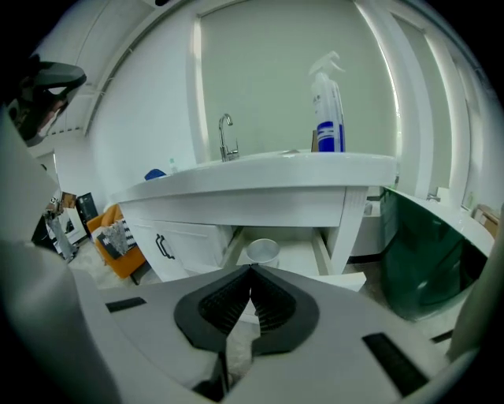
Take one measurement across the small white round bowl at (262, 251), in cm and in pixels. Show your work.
True span ≈ 8.5 cm
Opposite edges: (246, 250), (279, 250)
Span in the image = 279 - 246 = 33 px
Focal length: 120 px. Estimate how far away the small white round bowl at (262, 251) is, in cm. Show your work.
Distance from the camera = focal length * true span / span in the image = 120 * 8.5 / 33 = 30.9 cm
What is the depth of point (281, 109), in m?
0.64
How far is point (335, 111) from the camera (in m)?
0.16
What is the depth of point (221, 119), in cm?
51.5
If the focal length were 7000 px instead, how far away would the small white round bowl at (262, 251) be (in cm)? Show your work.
Distance from the camera = focal length * true span / span in the image = 7000 * 8.5 / 33 = 1803.0 cm
